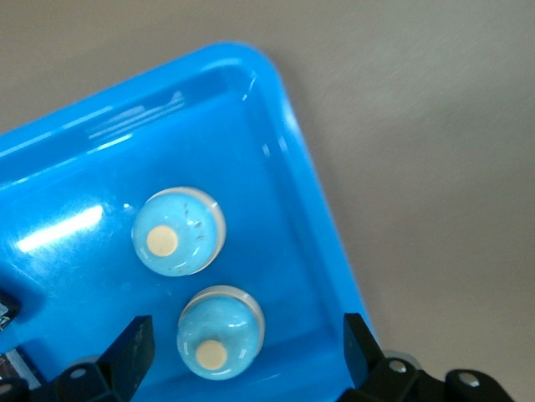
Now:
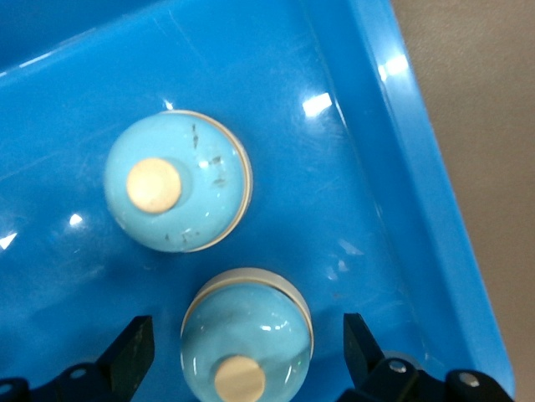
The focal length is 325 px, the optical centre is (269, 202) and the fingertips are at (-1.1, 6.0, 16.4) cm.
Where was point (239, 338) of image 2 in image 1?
[212, 330]
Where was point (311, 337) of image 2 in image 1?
[263, 330]
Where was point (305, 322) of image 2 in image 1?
[256, 320]
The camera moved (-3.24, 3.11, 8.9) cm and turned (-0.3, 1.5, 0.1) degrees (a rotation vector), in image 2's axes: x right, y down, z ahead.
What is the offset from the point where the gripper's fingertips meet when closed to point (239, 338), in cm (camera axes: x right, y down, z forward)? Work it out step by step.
In image 1: (212, 330)
Lens distortion: small
Corrected for the turn = (212, 330) rotated by (0.3, -1.5, -0.1) degrees = (204, 329)
Parallax in x = 204 - 239 = -35 px
Pixels from centre = 204 - 269 = -65 px
Depth = (focal length · move right - pixels from centre · move ahead) / parallax = (325 · (-3.24) - (-65) · 8.9) / (-35) = (-1053 - (-578.5)) / (-35) = -474.5 / (-35) = 13.6 cm
Right of the camera = (x - centre x) · depth / focal length = (239 - 269) · 13.6 / 325 = -1.3 cm
Down from the camera = (y - centre y) · depth / focal length = (338 - 202) · 13.6 / 325 = 5.7 cm
Offset = (right, down, depth) - fingertips = (-1.3, 5.7, 13.6) - (-1.1, 6.0, 16.4) = (-0.2, -0.3, -2.8) cm
Between the fingers? maybe
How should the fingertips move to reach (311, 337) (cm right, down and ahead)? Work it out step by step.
In image 1: (263, 330)
Lens distortion: small
Corrected for the turn = (263, 330) rotated by (0.3, -1.5, -0.1) degrees = (255, 328)
Parallax in x = 255 - 311 = -56 px
Pixels from centre = 255 - 269 = -14 px
Depth = (focal length · move right - pixels from centre · move ahead) / parallax = (325 · (-3.24) - (-14) · 8.9) / (-56) = (-1053 - (-124.6)) / (-56) = -928.4 / (-56) = 16.6 cm
Right of the camera = (x - centre x) · depth / focal length = (311 - 269) · 16.6 / 325 = 2.1 cm
Down from the camera = (y - centre y) · depth / focal length = (337 - 202) · 16.6 / 325 = 6.9 cm
Offset = (right, down, depth) - fingertips = (2.1, 6.9, 16.6) - (-1.1, 6.0, 16.4) = (3.2, 0.9, 0.2) cm
Between the fingers? maybe
